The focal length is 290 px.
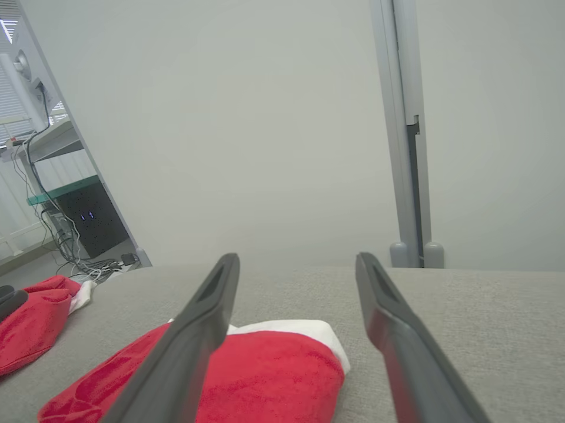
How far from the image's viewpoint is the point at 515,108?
0.461 m

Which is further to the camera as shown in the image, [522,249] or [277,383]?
[522,249]

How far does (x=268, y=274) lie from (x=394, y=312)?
34.9 cm

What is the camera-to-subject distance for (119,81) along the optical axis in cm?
85.1

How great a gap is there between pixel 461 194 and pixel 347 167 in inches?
9.17

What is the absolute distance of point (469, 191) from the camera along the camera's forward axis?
541mm

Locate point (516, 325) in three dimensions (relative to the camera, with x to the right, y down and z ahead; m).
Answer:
(0.187, 0.091, 0.214)

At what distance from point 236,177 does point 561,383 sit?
0.732 metres

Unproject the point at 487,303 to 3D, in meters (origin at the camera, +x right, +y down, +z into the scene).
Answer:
(0.186, 0.084, 0.248)

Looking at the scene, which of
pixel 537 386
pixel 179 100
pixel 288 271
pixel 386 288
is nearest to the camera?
pixel 386 288

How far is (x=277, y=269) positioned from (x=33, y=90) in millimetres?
2032

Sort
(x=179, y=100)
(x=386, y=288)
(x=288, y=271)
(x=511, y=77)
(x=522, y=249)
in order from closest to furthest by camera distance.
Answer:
(x=386, y=288)
(x=288, y=271)
(x=511, y=77)
(x=522, y=249)
(x=179, y=100)

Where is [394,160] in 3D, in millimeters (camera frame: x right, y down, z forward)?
(226, -104, 591)

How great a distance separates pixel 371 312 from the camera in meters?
0.082

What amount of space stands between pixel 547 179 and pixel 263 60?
1.904ft

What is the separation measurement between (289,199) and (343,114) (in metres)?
0.245

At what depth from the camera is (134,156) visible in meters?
0.951

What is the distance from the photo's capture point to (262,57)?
63.5 centimetres

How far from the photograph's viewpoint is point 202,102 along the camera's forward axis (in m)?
0.750

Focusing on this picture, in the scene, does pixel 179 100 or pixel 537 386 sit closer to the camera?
pixel 537 386

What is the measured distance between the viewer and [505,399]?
0.525ft

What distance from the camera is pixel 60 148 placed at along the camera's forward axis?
5.068ft

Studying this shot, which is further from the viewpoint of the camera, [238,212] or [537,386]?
[238,212]
